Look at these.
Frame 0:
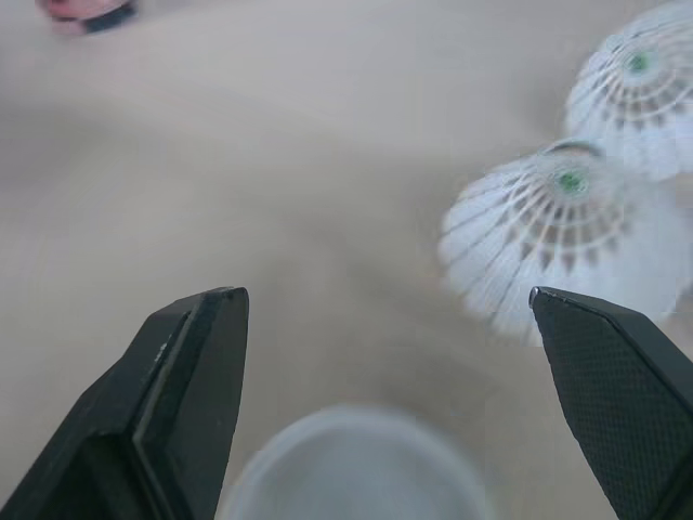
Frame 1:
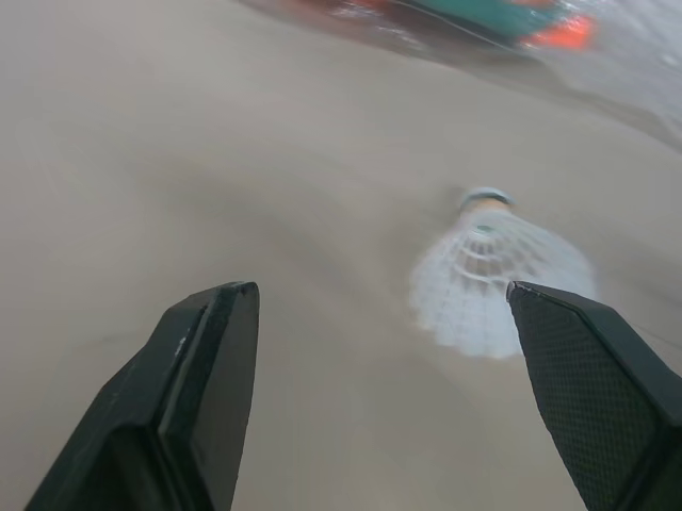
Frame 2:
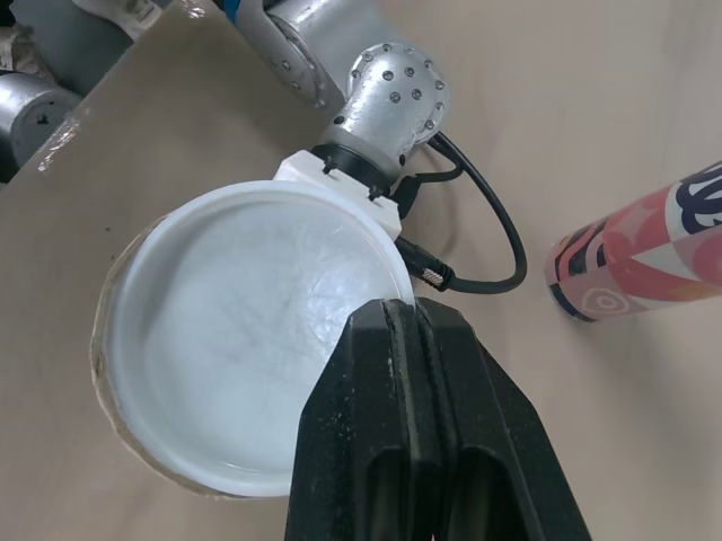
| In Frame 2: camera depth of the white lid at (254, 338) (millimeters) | 107 |
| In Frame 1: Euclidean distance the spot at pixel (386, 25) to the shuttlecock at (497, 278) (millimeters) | 207 |
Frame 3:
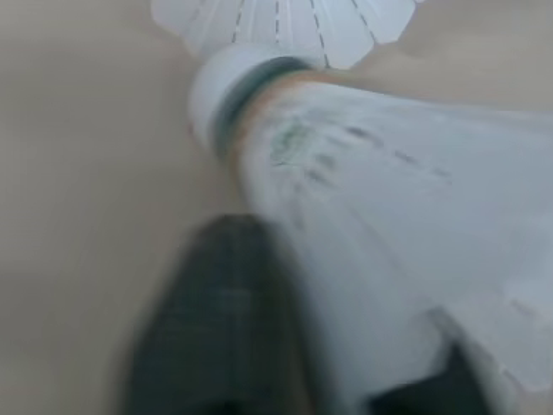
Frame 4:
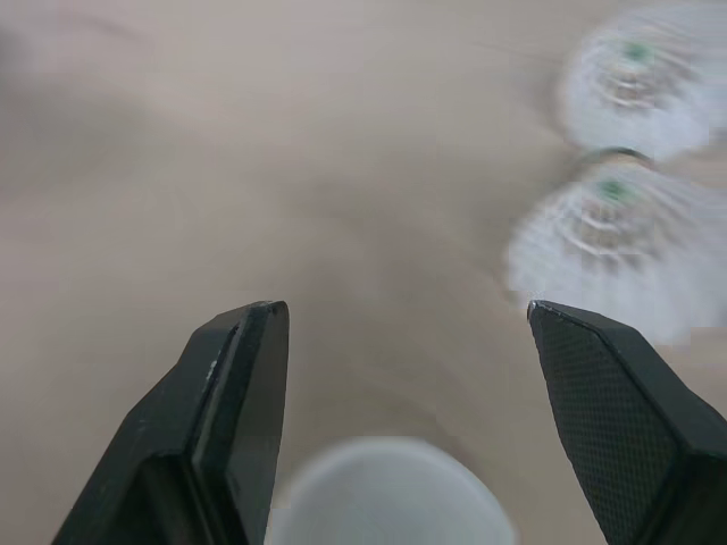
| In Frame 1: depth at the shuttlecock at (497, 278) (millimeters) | 173 |
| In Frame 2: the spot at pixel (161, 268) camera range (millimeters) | 102 |
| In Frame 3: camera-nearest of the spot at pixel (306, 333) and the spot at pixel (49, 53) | spot at pixel (306, 333) |
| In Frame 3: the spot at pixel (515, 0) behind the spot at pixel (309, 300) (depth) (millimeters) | 67 |
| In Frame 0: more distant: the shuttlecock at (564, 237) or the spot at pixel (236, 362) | shuttlecock at (564, 237) |
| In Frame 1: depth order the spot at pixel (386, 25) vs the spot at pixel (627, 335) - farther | spot at pixel (386, 25) |
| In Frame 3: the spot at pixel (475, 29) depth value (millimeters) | 138 |
